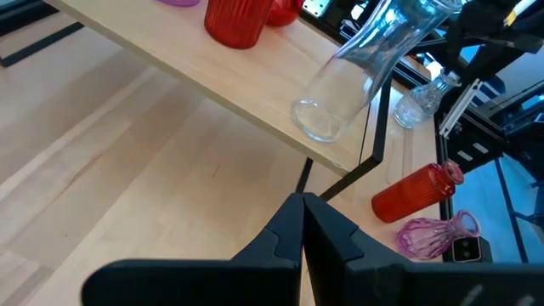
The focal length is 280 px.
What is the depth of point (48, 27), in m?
0.38
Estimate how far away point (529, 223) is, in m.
2.43
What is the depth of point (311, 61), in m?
0.33
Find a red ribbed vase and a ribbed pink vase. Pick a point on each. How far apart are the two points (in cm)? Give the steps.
Red ribbed vase: pixel (235, 19), depth ≈ 26.0 cm
Ribbed pink vase: pixel (426, 236), depth ≈ 39.1 cm
Difference in the image plane ≈ 35.4 cm
Depth difference = 39.1 - 26.0 = 13.1 cm
Total distance = sqrt(difference in the image plane^2 + depth difference^2) = sqrt(35.4^2 + 13.1^2) = 37.7 cm
